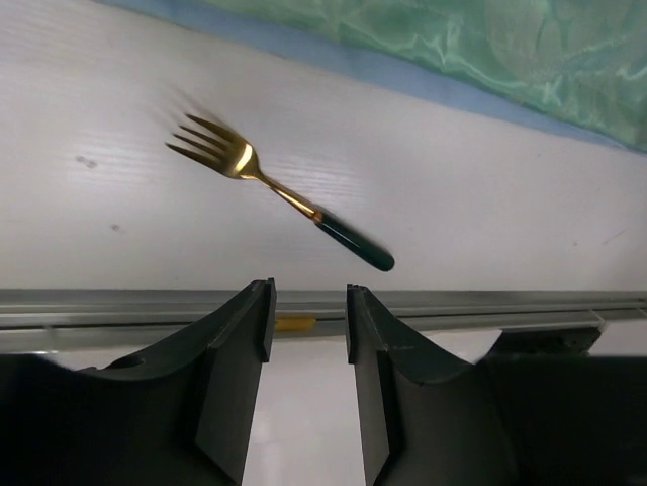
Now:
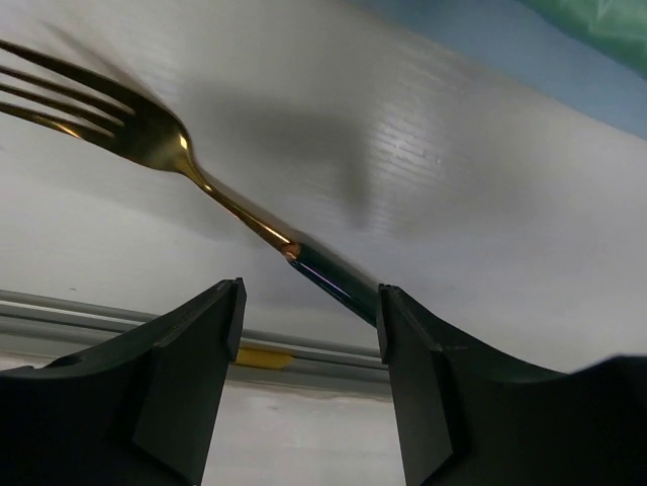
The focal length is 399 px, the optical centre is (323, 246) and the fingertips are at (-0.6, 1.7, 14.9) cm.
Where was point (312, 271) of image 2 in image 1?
[331, 229]
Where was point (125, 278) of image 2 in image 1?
[215, 261]
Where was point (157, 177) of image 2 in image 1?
[239, 183]
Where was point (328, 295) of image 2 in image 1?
[342, 245]
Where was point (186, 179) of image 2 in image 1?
[255, 181]
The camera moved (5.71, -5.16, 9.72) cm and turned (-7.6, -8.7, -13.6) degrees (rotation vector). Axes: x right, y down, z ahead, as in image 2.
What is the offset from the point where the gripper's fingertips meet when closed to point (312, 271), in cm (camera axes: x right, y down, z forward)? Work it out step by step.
In image 1: (331, 229)
Lens distortion: small
With the camera's turn undone = (331, 229) rotated by (7.6, 8.7, 13.6) degrees = (403, 185)
Disparity in x = 403 − 312 = 91 px
Pixels from centre = 403 − 323 = 80 px
Depth = (focal length × move right − pixels from centre × move ahead) ÷ disparity = (399 × 5.71 − 80 × 9.72) ÷ 91 = (2278.29 − 777.6) ÷ 91 = 1500.69 ÷ 91 = 16.5 cm
Right of the camera = (x − centre x) × depth ÷ focal length = (312 − 323) × 16.5 ÷ 399 = -0.5 cm
Down from the camera = (y − centre y) × depth ÷ focal length = (271 − 246) × 16.5 ÷ 399 = 1.0 cm
From the fingertips = (right, down, depth) − fingertips = (-0.5, 1.0, 16.5) − (-0.6, 1.7, 14.9) = (0.1, -0.7, 1.6) cm
Between the fingers? maybe
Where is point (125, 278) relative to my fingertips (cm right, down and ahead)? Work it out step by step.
In image 1: (215, 261)
Lens distortion: small
With the camera's turn undone = (215, 261) rotated by (7.6, 8.7, 13.6) degrees = (283, 190)
Disparity in x = 283 − 125 = 158 px
Pixels from centre = 283 − 323 = -40 px
Depth = (focal length × move right − pixels from centre × move ahead) ÷ disparity = (399 × 5.71 − (-40) × 9.72) ÷ 158 = (2278.29 − (-388.8)) ÷ 158 = 2667.09 ÷ 158 = 16.9 cm
Right of the camera = (x − centre x) × depth ÷ focal length = (125 − 323) × 16.9 ÷ 399 = -8.4 cm
Down from the camera = (y − centre y) × depth ÷ focal length = (278 − 246) × 16.9 ÷ 399 = 1.4 cm
From the fingertips = (right, down, depth) − fingertips = (-8.4, 1.4, 16.9) − (-0.6, 1.7, 14.9) = (-7.8, -0.3, 2.0) cm
Between the fingers? no
